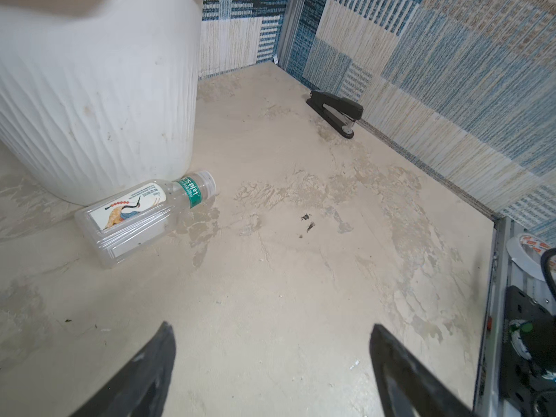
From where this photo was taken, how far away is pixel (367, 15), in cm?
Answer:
54.6 cm
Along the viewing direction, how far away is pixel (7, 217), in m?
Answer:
0.274 m
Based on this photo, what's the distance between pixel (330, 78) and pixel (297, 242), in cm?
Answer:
52.6 cm
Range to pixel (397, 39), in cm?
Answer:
53.3 cm
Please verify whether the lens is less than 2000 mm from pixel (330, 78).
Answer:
yes
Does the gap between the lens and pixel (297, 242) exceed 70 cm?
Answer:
no
